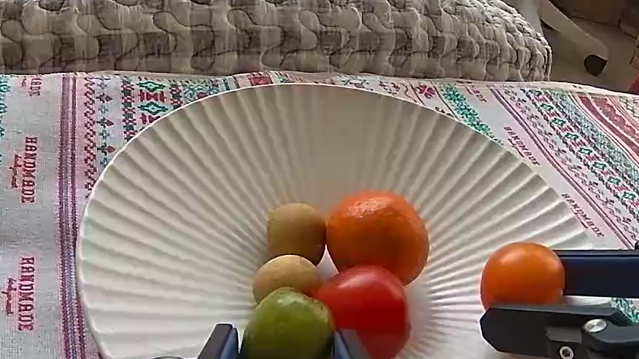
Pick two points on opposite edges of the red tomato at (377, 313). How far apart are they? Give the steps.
Real size ≈ 3.5 cm
Edges: (334, 277), (408, 338)
Size in the image = √((408 − 334)² + (338 − 277)²) = 96 px
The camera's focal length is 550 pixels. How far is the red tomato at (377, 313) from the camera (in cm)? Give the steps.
Depth = focal length × real size / size in the image = 550 × 3.5 / 96 = 20.1 cm
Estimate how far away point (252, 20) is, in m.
0.348
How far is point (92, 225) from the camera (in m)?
0.188
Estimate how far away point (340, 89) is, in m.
0.281
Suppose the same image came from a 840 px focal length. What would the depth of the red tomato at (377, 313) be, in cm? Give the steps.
Depth = focal length × real size / size in the image = 840 × 3.5 / 96 = 30.6 cm
